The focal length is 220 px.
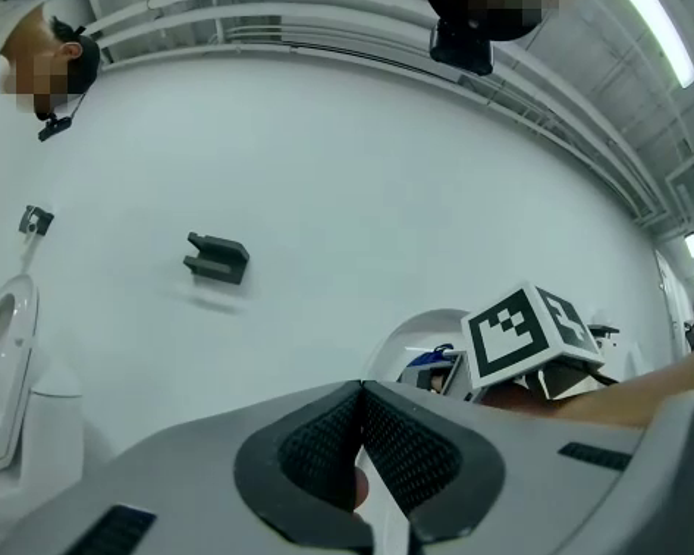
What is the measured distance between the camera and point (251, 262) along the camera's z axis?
0.692 meters

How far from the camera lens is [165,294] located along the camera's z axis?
2.019 feet

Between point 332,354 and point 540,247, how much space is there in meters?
1.166

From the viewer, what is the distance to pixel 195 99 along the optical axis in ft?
3.060

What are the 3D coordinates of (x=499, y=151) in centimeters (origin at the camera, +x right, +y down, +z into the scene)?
(99.3, -82.2, 114.7)

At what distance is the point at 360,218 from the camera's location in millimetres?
802

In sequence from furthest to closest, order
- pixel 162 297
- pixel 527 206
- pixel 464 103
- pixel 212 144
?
pixel 464 103 → pixel 527 206 → pixel 212 144 → pixel 162 297

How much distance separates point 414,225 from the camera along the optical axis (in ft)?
2.719

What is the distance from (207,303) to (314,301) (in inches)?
13.27

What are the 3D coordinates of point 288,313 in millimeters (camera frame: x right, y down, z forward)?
(-177, 109, 657)

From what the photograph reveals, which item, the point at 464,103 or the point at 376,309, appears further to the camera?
the point at 464,103

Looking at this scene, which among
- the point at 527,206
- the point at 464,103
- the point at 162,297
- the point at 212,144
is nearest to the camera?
the point at 162,297

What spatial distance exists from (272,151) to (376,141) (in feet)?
1.607

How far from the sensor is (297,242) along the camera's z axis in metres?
0.734

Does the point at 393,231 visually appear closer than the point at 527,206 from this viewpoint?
Yes

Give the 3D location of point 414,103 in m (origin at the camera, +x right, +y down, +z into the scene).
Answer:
(0.422, -1.115, 1.158)

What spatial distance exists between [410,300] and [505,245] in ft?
1.923

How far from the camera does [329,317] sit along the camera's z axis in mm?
669

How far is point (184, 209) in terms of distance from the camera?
71.7 centimetres

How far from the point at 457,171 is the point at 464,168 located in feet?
0.232

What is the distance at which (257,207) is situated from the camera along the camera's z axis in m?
0.758

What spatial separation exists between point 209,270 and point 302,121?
843 mm
